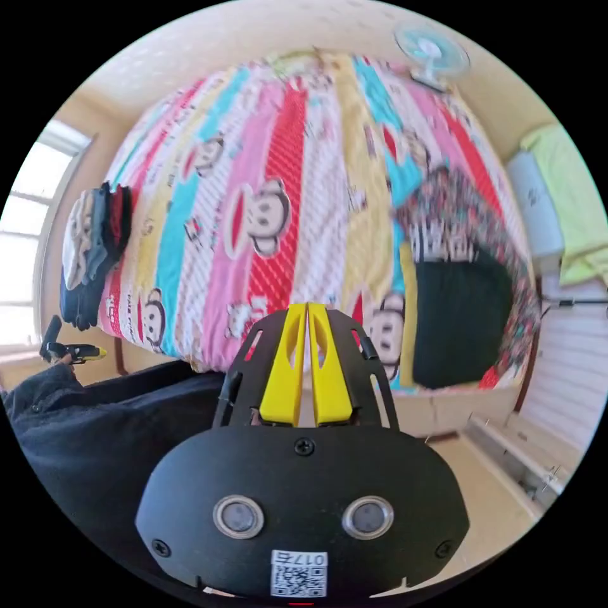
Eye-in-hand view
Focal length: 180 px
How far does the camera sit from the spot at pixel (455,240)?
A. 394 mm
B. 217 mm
B
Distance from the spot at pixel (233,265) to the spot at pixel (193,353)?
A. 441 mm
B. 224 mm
B
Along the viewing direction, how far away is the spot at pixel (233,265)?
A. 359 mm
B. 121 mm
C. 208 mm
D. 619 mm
A
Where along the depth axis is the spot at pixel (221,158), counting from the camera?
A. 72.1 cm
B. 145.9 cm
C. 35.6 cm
C
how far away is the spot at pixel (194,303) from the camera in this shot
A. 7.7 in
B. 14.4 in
B
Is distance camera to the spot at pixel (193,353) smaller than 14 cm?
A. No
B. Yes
A
